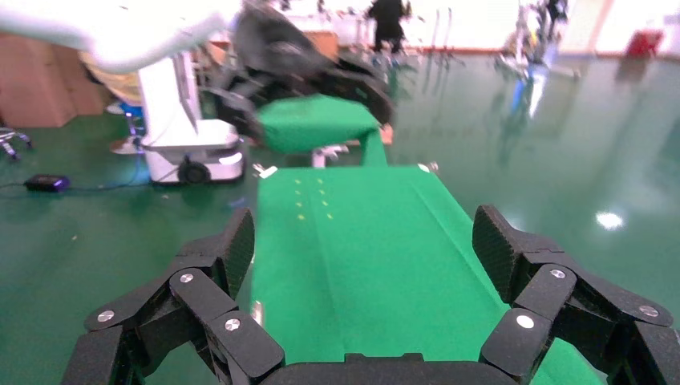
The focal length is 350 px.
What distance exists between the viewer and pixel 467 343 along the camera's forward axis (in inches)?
22.92

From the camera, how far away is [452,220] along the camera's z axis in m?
0.855

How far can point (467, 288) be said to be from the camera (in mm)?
680
